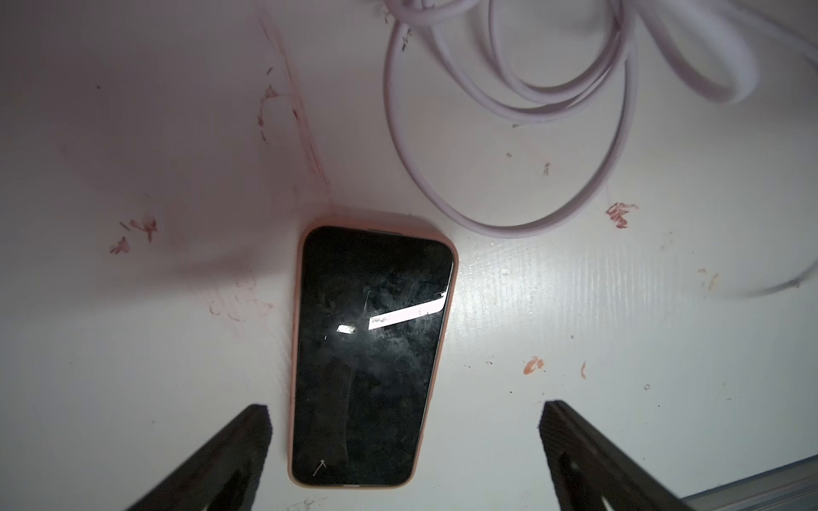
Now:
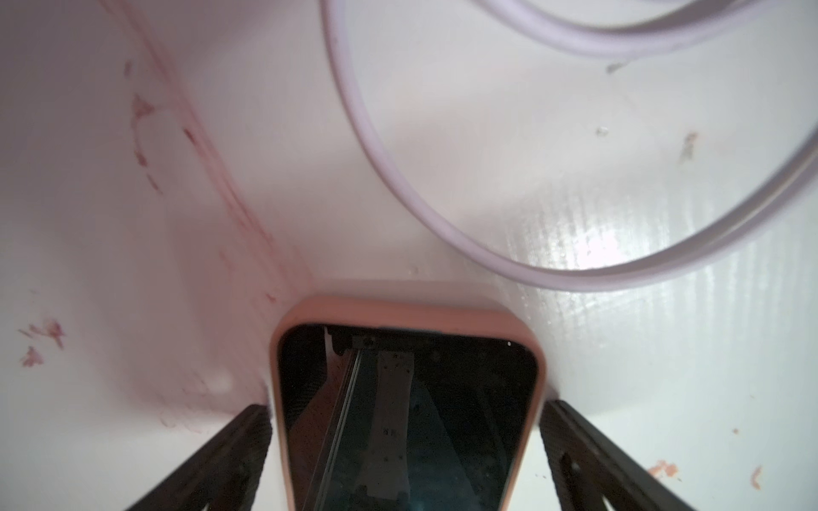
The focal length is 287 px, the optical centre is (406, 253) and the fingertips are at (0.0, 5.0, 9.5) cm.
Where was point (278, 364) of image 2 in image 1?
[302, 252]
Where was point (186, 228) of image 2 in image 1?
[276, 167]
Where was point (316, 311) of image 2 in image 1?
[337, 221]
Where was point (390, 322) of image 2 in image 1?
[378, 228]
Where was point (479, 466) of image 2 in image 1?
[421, 331]
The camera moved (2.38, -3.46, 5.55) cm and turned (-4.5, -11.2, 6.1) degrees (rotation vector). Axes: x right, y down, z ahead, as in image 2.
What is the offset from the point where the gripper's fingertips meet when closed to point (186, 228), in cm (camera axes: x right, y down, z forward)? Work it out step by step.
Match in image 1: (276, 167)
Lens distortion: small
With the camera's turn undone = (276, 167) rotated by (4.5, 11.2, -6.1) degrees = (328, 160)
Parallax in x = 328 - 186 = 142 px
Pixels from centre = 328 - 406 = -78 px
Depth = (focal length * move right - pixels from centre * move ahead) / parallax = (287 * 2.38 - (-78) * 5.55) / 142 = (683.06 - (-432.9)) / 142 = 1115.96 / 142 = 7.9 cm
Right of the camera = (x - centre x) * depth / focal length = (186 - 406) * 7.9 / 287 = -6.1 cm
Down from the camera = (y - centre y) * depth / focal length = (228 - 253) * 7.9 / 287 = -0.7 cm
Offset = (right, down, depth) - fingertips = (-6.1, -0.7, 7.9) - (0.0, 5.0, 9.5) = (-6.1, -5.7, -1.6) cm
Between the fingers? no
